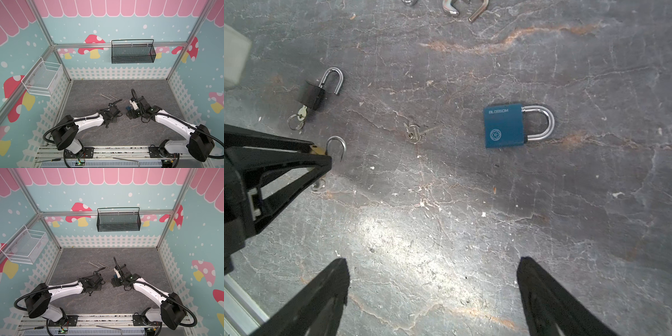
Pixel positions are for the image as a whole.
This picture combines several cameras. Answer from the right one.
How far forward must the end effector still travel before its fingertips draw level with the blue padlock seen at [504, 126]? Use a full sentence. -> The approach-axis offset between the TCP and the blue padlock seen at [504, 126] is 0.115 metres.
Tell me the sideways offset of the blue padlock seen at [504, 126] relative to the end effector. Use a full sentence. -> Lining my fingers up with the blue padlock seen at [504, 126] takes a sideways move of 0.068 metres to the right.
